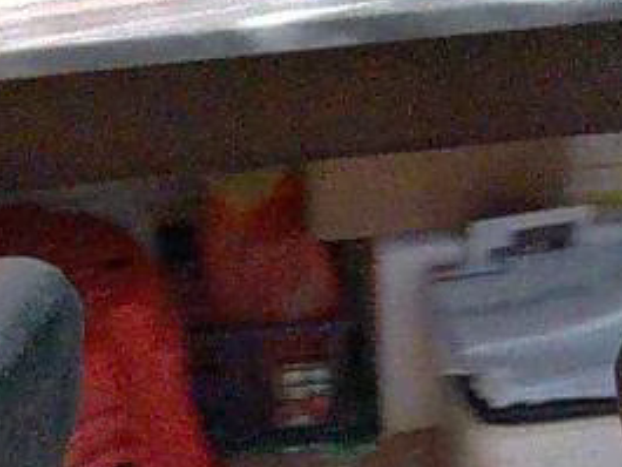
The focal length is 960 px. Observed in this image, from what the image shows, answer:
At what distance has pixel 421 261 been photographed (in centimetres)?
111.0

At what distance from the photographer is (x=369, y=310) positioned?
117.7 cm

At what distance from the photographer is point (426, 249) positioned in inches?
43.27

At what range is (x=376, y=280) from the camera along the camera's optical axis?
1127mm

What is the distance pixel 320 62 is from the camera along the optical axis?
504mm

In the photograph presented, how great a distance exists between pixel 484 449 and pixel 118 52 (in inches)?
25.30

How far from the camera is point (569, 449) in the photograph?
0.979 meters

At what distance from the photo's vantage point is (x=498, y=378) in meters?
0.937

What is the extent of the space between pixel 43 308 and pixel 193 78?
42.6 cm

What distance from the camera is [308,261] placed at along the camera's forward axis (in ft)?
3.819

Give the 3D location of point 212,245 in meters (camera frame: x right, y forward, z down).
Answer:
(-0.120, 1.162, 0.014)

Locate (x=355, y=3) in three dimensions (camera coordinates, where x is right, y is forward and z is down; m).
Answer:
(0.023, 0.507, -0.121)

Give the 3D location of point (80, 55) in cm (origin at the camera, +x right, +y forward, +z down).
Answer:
(-11.8, 49.1, -9.1)

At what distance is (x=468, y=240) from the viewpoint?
107.8 centimetres
